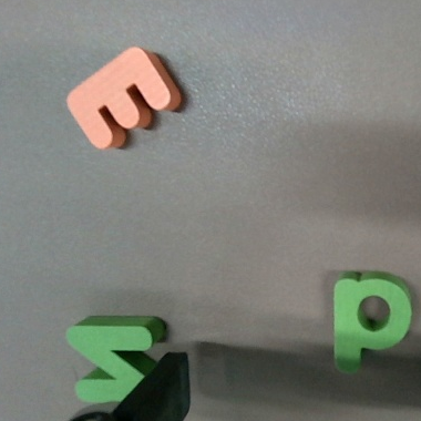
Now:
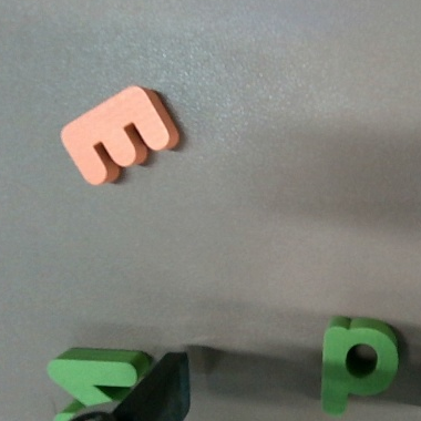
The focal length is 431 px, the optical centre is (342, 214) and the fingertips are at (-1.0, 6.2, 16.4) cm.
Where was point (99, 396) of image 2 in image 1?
[117, 361]
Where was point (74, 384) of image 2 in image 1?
[93, 351]
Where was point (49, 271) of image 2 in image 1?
[63, 241]
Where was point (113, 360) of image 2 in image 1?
[129, 325]
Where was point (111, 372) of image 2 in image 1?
[127, 337]
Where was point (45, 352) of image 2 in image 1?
[65, 321]
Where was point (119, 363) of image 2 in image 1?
[134, 328]
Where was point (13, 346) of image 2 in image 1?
[34, 316]
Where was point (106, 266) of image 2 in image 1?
[118, 232]
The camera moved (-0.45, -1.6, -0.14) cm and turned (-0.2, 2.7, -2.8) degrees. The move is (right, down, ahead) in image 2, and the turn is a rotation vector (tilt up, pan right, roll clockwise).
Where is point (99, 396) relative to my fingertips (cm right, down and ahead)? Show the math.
Same point in image 1: (117, 361)
Lens distortion: small
With the camera's turn undone = (117, 361) rotated by (0.2, -2.7, 2.8) degrees = (84, 351)
Shift in y = 351 - 396 = -45 px
Pixels from centre = 351 - 214 = 137 px
Depth = (focal length · move down - pixels from centre · move ahead) / shift = (431 · (-1.6) - 137 · (-0.14)) / (-45) = (-689.6 - (-19.18)) / (-45) = -670.42 / (-45) = 14.9 cm
Right of the camera = (x - centre x) · depth / focal length = (99 - 342) · 14.9 / 431 = -8.4 cm
Down from the camera = (y - centre y) · depth / focal length = (396 - 214) · 14.9 / 431 = 6.3 cm
Offset = (right, down, depth) - fingertips = (-8.4, 6.3, 14.9) - (-1.0, 6.2, 16.4) = (-7.4, 0.1, -1.5) cm
Would closing now pinch that exact spot? no
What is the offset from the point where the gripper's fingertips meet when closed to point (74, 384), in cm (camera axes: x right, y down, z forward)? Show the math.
Same point in image 1: (93, 351)
Lens distortion: small
With the camera's turn undone = (93, 351) rotated by (0.2, -2.7, 2.8) degrees = (59, 340)
Shift in y = 340 - 384 = -44 px
Pixels from centre = 340 - 214 = 126 px
Depth = (focal length · move down - pixels from centre · move ahead) / shift = (431 · (-1.6) - 126 · (-0.14)) / (-44) = (-689.6 - (-17.64)) / (-44) = -671.96 / (-44) = 15.3 cm
Right of the camera = (x - centre x) · depth / focal length = (74 - 342) · 15.3 / 431 = -9.5 cm
Down from the camera = (y - centre y) · depth / focal length = (384 - 214) · 15.3 / 431 = 6.0 cm
Offset = (right, down, depth) - fingertips = (-9.5, 6.0, 15.3) - (-1.0, 6.2, 16.4) = (-8.5, -0.2, -1.1) cm
Would closing now pinch that exact spot? no
